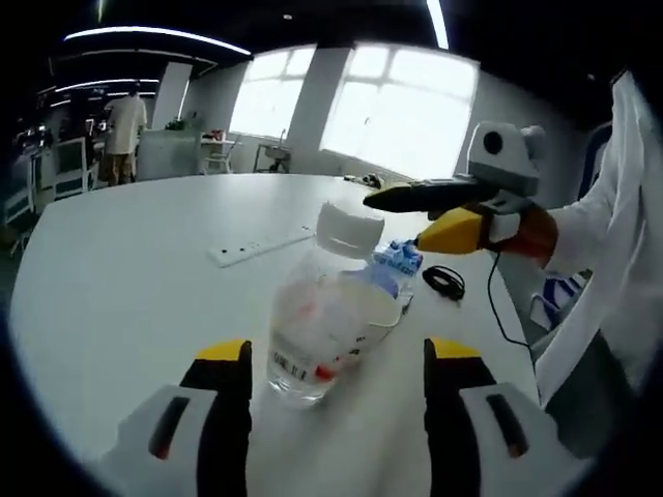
Question: distance from camera to the spot at <206, 342>? In centimeters, please. Return JSON.
Answer: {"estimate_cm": 18.3}

Question: Which one is closer up, the spot at <264, 206> or the spot at <436, 176>? Return JSON.
Answer: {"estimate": "spot at <264, 206>"}

Question: Tell me how far into the scene the spot at <220, 80> sits, measured from the camera. In centimeters, please. Return JSON.
Answer: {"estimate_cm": 344.1}

Question: What's farther from the viewpoint: the spot at <335, 358> or the spot at <204, 249>? Return JSON.
Answer: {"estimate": "spot at <204, 249>"}

Question: Looking at this photo, what's the depth of the spot at <408, 128>? In centimeters, please. Return JSON.
Answer: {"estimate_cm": 218.7}

Question: Measure how far the spot at <408, 128> and the spot at <436, 176> are from each other. In centimeters, please. Return JSON.
Answer: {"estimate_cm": 65.1}

Question: How much distance lies between the spot at <264, 206> and the spot at <335, 358>, point to point? In centimeters, please. Return JSON.
Answer: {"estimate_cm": 54.9}

